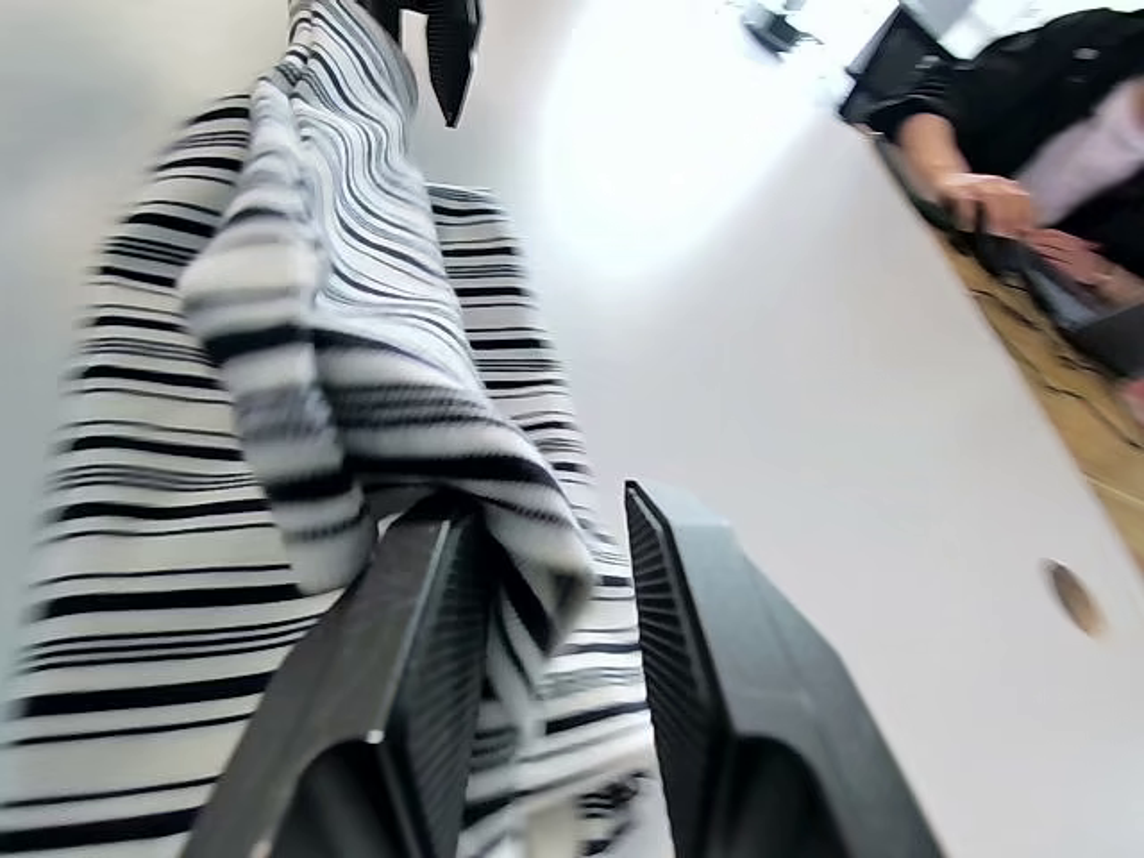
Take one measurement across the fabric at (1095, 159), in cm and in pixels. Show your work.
Actual size ≈ 9.6 cm
Opposite edges: (1071, 127), (1115, 184)
Size in the image = √((1115 - 1071)² + (184 - 127)²) = 72 px
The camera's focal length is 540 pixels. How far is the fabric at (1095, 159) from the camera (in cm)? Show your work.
Depth = focal length · actual size / size in the image = 540 · 9.6 / 72 = 72.0 cm
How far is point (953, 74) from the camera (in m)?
0.759
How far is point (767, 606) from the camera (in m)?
0.063
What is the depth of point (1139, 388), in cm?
60.2
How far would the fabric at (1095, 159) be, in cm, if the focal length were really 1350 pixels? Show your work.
Depth = focal length · actual size / size in the image = 1350 · 9.6 / 72 = 180.0 cm
